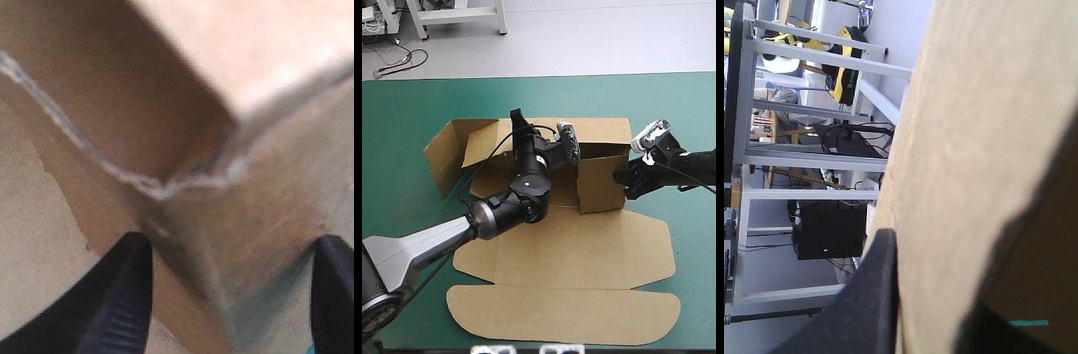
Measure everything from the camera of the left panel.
Point (21, 200) closer than 0.7m to the lens?
=> Yes.
Point (283, 352) is how far from the camera? Reply in plain English.
=> Point (283, 352) appears at a camera distance of 0.190m.
How far back from the lens is point (130, 327)? Reply in plain English.
=> Measured from the camera, point (130, 327) is 0.102m away.
What is the distance between the camera and point (342, 276)? Reply in plain English.
=> In camera coordinates, point (342, 276) has a depth of 0.097m.
How far is point (244, 283) from me, looking through this camera? Reply in plain English.
=> The estimated depth of point (244, 283) from the camera is 0.107m.
For this image, determine the depth of point (301, 300). Reply in plain English.
=> From where the picture was taken, point (301, 300) is about 0.151m away.
how far away is point (237, 326) from the camera in this shot
Reply in plain English.
=> The image puts point (237, 326) at a depth of 0.126m.
What distance separates point (130, 327) from point (283, 352)? Reply in plain English.
=> The segment joining point (130, 327) and point (283, 352) has a length of 0.105m.
